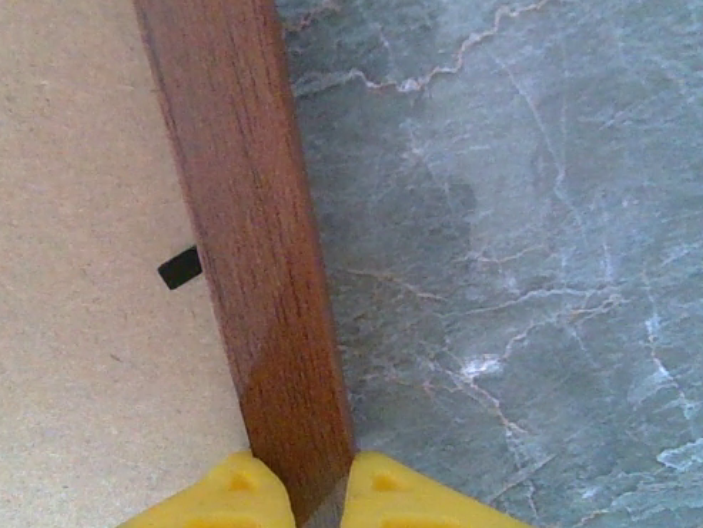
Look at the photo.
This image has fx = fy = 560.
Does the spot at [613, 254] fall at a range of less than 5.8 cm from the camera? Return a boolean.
false
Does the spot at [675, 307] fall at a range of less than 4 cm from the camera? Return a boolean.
false
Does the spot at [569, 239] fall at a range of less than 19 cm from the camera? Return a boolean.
true
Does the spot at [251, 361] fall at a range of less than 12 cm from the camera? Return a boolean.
true
